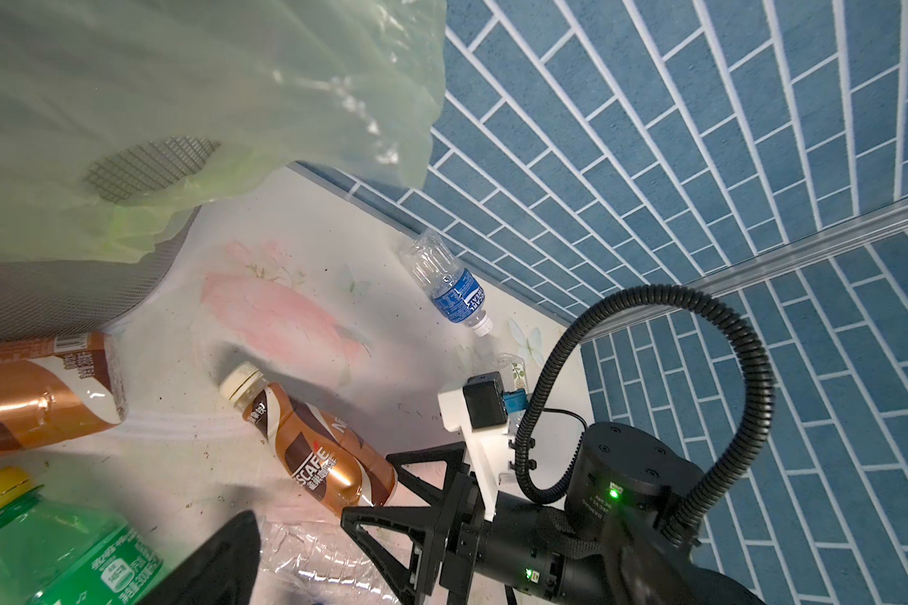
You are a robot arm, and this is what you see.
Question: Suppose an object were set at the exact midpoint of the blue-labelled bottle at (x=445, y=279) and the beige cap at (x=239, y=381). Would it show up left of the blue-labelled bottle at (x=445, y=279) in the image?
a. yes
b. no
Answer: a. yes

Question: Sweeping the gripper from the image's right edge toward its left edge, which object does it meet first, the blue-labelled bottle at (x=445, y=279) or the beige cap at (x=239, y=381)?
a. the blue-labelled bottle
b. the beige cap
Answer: a. the blue-labelled bottle

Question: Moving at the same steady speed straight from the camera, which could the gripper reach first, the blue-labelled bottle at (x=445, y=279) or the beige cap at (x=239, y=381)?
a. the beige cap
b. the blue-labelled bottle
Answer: a. the beige cap

